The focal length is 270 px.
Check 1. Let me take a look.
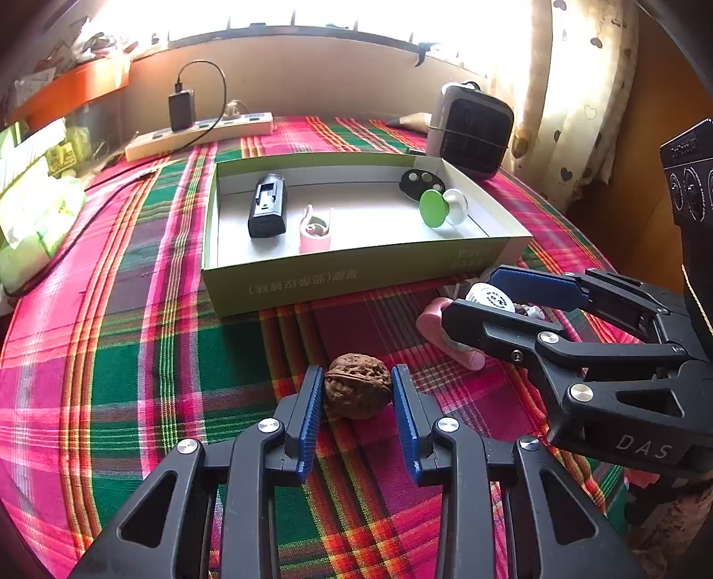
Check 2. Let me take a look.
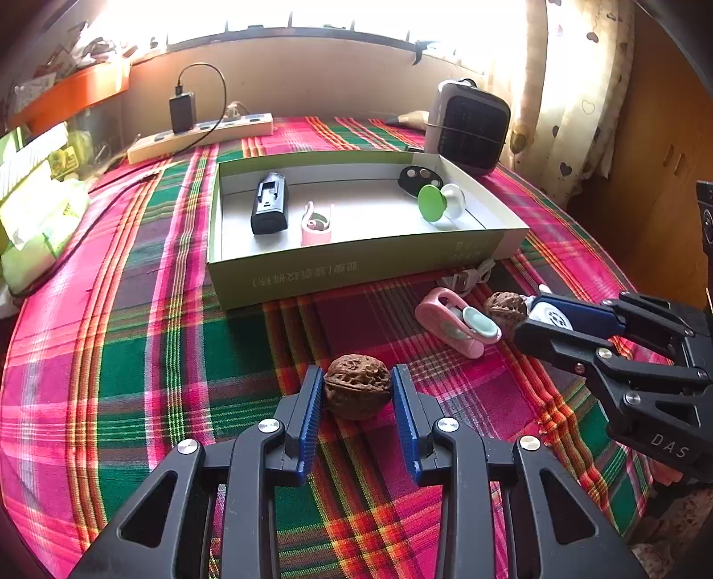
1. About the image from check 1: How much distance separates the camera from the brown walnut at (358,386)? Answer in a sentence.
The depth at the brown walnut at (358,386) is 0.104m.
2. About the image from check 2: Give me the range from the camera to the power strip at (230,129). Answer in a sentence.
The power strip at (230,129) sits 0.327m from the camera.
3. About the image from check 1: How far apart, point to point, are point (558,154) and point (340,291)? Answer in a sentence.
Point (340,291) lies at a distance from point (558,154) of about 0.944m.
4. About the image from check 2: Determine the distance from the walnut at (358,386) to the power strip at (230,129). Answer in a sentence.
The real-world distance between the walnut at (358,386) and the power strip at (230,129) is approximately 0.420m.
